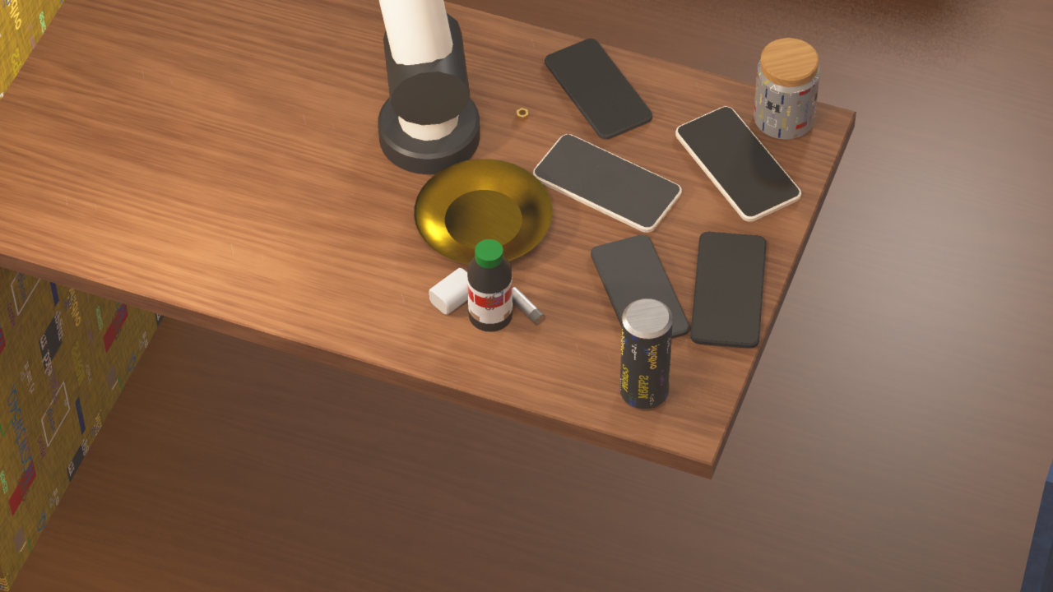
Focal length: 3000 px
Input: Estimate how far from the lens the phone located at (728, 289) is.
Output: 3.33 m.
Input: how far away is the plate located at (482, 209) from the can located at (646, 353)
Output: 0.35 m.
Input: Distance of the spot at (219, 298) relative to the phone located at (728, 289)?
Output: 0.56 m.
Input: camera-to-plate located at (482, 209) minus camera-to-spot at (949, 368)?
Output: -0.80 m.
